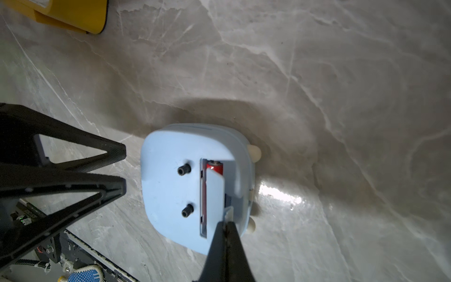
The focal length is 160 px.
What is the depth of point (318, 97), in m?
0.108
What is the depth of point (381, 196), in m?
0.104
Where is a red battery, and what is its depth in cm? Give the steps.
Pixel: (213, 165)
Opposite edges: (207, 162), (223, 169)
Apparent size = √((223 - 207)² + (169 - 162)²) = 17 px
Real size ≈ 1.1 cm
Depth = focal length × real size / apparent size = 160 × 1.1 / 17 = 10.4 cm
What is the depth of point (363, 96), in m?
0.099
